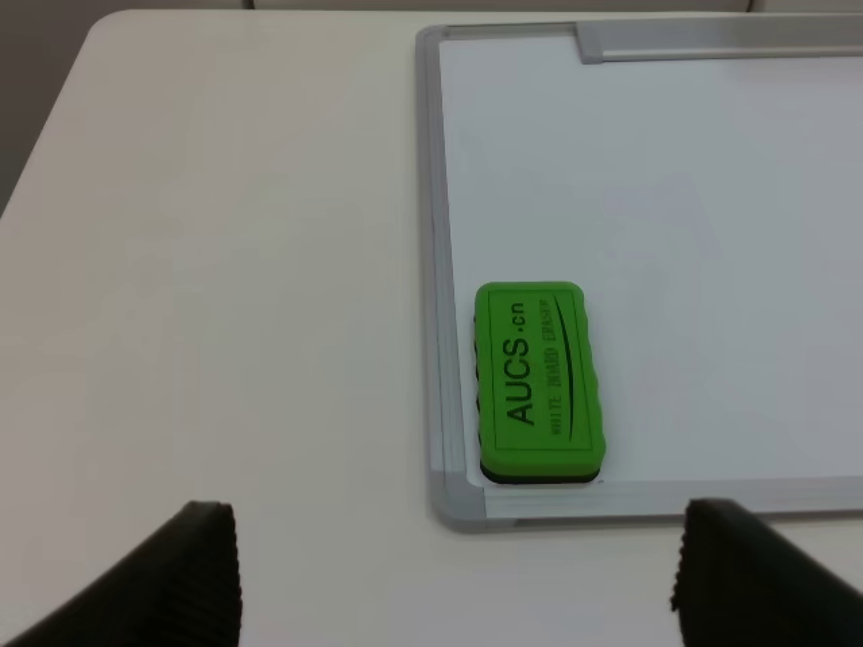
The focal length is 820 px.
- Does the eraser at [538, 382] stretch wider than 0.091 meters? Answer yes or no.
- No.
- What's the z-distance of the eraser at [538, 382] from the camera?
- ~36.5 centimeters.
